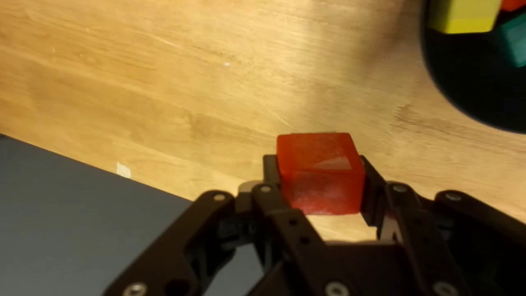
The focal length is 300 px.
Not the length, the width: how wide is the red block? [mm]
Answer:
40 millimeters.
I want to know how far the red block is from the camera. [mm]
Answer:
137 millimeters.
